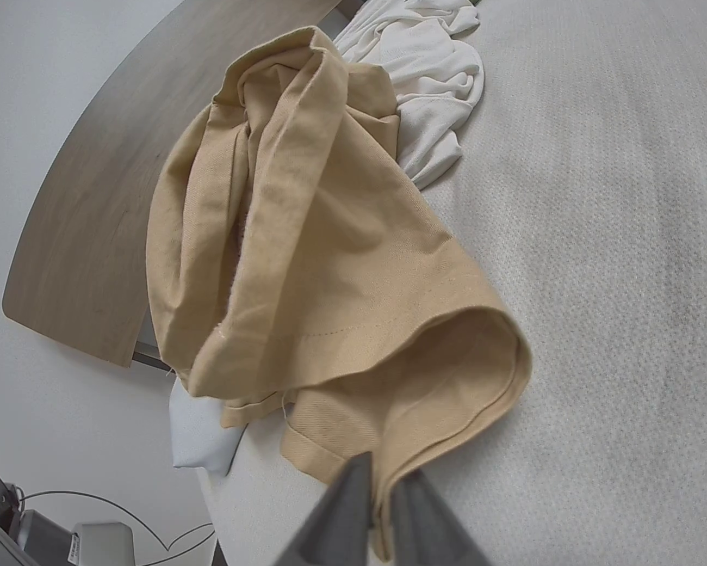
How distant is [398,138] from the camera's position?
0.161 metres

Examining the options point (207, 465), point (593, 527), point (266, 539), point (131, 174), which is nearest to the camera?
point (593, 527)

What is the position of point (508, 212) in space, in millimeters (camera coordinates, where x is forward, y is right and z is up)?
(102, 62, 29)

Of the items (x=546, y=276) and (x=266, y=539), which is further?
(x=266, y=539)

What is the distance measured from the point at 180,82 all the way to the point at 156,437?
1.014 m

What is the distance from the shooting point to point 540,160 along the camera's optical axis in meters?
0.098

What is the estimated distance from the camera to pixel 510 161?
4.36 inches

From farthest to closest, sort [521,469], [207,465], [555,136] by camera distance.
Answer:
1. [207,465]
2. [555,136]
3. [521,469]

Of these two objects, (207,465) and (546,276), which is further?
(207,465)

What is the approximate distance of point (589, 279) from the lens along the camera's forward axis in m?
0.069

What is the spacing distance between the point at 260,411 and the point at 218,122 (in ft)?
0.502

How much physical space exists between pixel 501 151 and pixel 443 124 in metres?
0.039

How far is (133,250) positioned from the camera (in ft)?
1.954

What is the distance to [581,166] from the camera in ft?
0.272

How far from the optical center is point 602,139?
0.256ft

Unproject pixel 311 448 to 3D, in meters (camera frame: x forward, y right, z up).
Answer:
(0.093, -0.016, -0.060)

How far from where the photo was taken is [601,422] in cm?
5.2

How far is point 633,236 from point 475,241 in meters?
0.060

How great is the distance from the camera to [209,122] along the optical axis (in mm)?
128

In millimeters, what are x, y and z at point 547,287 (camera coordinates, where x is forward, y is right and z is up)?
(80, 63, 0)

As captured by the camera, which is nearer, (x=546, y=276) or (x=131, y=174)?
(x=546, y=276)

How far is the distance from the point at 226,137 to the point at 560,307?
6.11 inches

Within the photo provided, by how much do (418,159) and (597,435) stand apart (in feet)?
0.489
